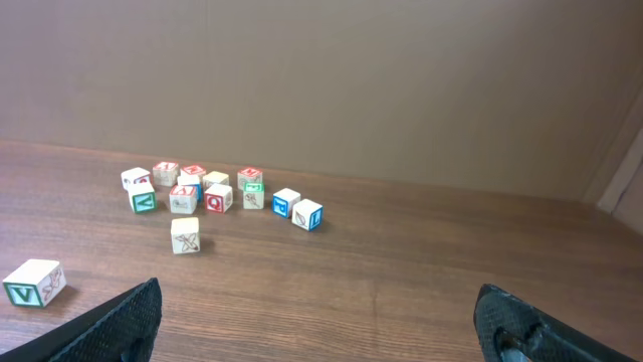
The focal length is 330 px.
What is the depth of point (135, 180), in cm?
48.7
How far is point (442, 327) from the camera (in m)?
0.324
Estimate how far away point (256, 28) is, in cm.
53.6
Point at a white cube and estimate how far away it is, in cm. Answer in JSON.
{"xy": [36, 282], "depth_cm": 28.8}
